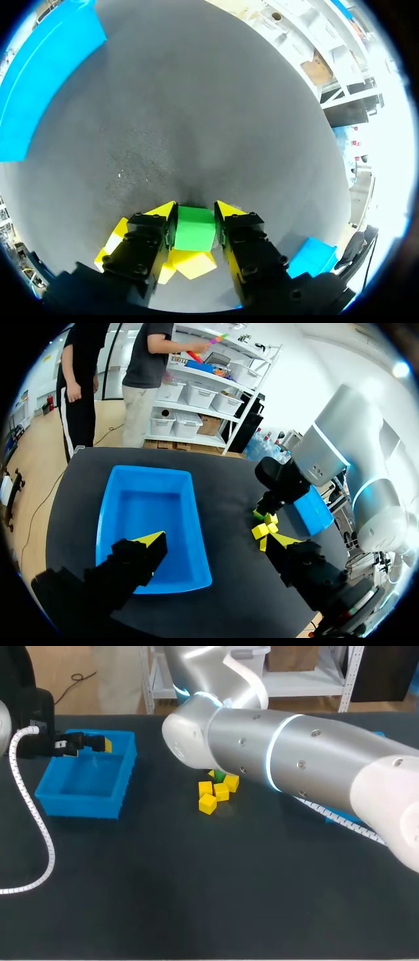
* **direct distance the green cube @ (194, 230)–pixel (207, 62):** 0.151 meters
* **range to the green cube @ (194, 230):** 0.092 meters
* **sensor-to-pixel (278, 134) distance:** 0.130 meters
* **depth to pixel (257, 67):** 0.128 meters
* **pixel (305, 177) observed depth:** 0.138 meters
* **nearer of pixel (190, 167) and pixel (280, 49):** pixel (190, 167)
